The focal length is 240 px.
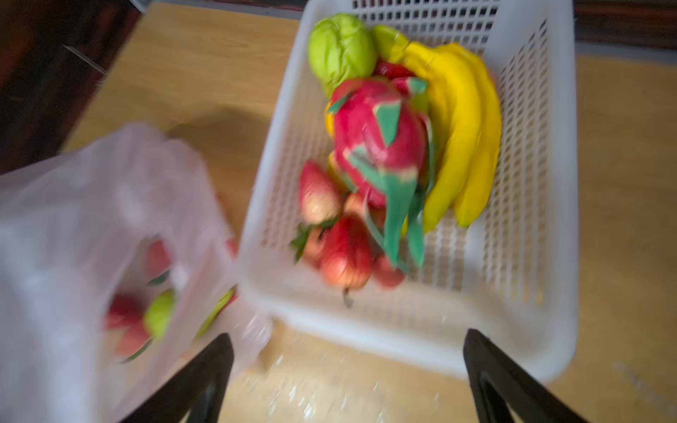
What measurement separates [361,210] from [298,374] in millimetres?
202

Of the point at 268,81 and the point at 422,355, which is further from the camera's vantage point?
the point at 268,81

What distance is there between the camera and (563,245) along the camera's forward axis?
0.166 m

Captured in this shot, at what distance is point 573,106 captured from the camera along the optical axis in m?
0.188

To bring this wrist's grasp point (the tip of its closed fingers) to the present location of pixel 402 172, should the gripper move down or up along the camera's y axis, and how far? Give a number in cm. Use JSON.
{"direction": "up", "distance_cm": 7.9}

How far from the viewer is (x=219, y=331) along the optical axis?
314 mm

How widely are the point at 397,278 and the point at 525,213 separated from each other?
0.127m

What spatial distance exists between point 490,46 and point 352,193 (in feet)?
0.765

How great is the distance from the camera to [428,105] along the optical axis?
247 mm

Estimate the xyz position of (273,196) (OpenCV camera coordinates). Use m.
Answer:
(-0.077, -0.012, 0.251)

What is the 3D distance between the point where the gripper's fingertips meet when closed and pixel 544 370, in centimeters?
14.9

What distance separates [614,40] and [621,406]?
0.396 m

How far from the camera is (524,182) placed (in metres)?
0.209

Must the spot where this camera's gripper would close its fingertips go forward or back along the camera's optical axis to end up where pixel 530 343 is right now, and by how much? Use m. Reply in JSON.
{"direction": "forward", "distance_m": 0.067}

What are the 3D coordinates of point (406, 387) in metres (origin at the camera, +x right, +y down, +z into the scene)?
(0.065, 0.182, 0.258)

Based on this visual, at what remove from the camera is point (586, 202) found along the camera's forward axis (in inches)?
10.38

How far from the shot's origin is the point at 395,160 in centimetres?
19.8

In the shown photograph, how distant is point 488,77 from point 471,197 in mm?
117

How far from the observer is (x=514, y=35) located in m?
0.257

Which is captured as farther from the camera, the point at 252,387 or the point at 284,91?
the point at 252,387

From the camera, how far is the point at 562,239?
0.167 meters

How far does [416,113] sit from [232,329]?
0.330 metres

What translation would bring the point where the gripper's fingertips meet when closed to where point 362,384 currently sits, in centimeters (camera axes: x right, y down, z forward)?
(2.0, 13.5, 17.3)

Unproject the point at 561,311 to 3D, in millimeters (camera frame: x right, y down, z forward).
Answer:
(145, 65, 159)

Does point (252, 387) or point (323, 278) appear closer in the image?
point (323, 278)

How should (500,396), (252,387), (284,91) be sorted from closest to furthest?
(500,396), (284,91), (252,387)

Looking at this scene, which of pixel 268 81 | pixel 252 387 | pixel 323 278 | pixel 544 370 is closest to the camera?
pixel 544 370
